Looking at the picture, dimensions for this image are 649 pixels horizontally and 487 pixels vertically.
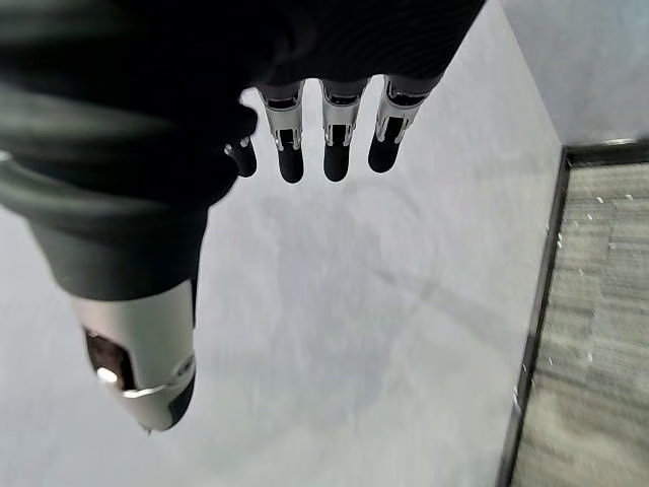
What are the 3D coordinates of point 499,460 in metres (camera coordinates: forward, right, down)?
(0.450, 0.269, 0.286)

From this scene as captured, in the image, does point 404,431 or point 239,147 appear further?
point 404,431

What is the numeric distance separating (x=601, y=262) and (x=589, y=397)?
234 millimetres

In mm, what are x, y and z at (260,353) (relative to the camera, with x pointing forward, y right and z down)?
(219, -33, 66)

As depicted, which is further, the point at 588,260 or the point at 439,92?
the point at 588,260

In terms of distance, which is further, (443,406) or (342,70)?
(443,406)

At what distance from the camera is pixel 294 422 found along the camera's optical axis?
0.784 ft

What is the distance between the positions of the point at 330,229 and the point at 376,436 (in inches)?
7.67

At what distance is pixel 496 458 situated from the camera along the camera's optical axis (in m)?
0.44

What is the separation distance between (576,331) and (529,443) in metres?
0.21

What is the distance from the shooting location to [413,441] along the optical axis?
0.33 metres

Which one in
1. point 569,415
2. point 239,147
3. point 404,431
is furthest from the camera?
point 569,415

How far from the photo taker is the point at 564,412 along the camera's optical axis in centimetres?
53.9

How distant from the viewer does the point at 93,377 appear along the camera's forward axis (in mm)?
161

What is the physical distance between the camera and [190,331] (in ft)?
0.26

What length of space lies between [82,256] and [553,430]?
0.73m

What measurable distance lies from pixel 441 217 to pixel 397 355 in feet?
0.49

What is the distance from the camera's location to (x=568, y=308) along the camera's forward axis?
581 millimetres

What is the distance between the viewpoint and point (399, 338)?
0.30 m

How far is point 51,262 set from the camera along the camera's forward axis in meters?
0.06

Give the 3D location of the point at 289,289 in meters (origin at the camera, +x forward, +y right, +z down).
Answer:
(0.230, -0.013, 0.023)

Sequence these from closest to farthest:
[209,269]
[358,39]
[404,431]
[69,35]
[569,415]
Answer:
[69,35] < [358,39] < [209,269] < [404,431] < [569,415]

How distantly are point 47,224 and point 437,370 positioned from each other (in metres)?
0.37
